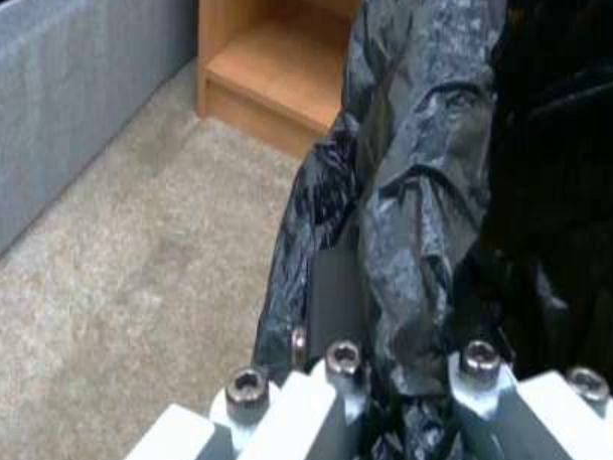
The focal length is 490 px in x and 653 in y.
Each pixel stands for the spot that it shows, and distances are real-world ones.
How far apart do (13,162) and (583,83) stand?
0.542m

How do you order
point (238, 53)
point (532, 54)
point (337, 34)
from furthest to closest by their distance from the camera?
point (337, 34), point (238, 53), point (532, 54)

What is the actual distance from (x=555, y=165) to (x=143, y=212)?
54.0 centimetres

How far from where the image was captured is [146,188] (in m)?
0.664

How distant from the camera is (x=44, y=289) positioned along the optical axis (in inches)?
21.54

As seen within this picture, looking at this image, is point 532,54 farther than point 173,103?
No

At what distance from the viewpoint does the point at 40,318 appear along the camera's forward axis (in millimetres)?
525

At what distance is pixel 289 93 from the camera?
738 mm

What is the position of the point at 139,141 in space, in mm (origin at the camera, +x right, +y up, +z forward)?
(-238, 95, 718)

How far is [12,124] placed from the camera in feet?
1.707

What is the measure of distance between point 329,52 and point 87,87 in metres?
0.388

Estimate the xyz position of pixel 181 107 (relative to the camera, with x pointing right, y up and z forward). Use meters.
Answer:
(-0.193, 0.144, 0.781)

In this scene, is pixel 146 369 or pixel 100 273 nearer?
pixel 146 369

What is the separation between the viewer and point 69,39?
0.570 metres

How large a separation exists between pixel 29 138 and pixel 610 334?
560 mm

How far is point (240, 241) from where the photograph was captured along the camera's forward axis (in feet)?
2.096

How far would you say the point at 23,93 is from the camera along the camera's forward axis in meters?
0.524

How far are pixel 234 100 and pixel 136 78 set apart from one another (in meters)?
0.140

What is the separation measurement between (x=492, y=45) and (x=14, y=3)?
0.540 m

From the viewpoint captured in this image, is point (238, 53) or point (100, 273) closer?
point (100, 273)

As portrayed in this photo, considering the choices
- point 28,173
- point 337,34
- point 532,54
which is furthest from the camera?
point 337,34

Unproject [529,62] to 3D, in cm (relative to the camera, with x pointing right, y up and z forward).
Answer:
(7.8, 4.4, 16.6)

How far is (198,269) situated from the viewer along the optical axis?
60.0cm
